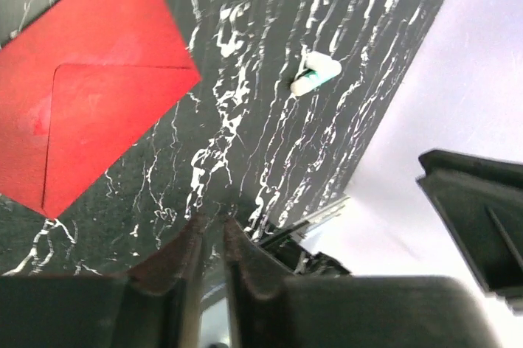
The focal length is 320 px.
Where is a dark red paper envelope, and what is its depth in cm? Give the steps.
Location: (40, 119)
Edge pixels: (11, 42), (110, 164)
Size in pixels = sqrt((110 - 11)^2 + (164 - 42)^2) = 157 px
Real size ≈ 10.6 cm
Distance = focal length * real size / size in pixels = 320 * 10.6 / 157 = 21.6 cm
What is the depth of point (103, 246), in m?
0.302
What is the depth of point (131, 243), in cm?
32.9
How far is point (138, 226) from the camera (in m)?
0.322
